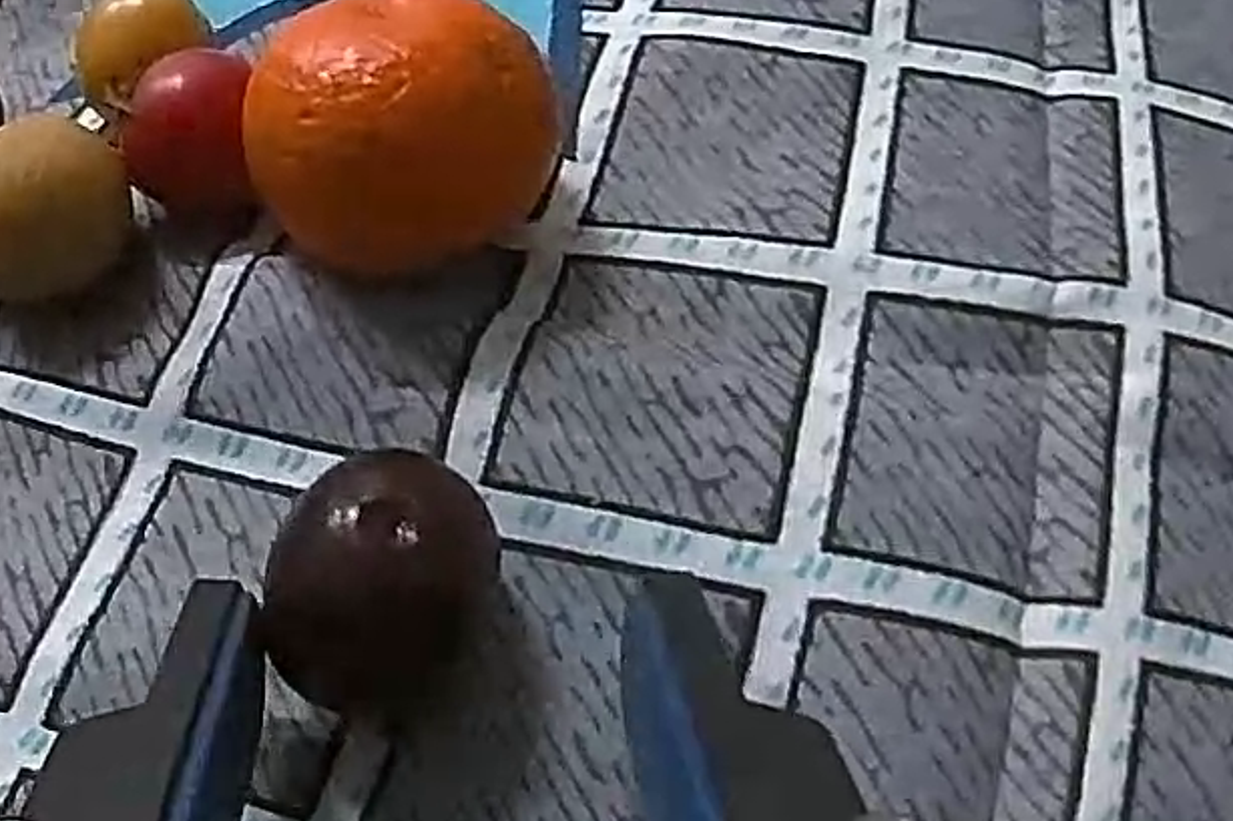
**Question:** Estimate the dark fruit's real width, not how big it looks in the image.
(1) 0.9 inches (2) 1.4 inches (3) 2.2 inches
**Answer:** 1

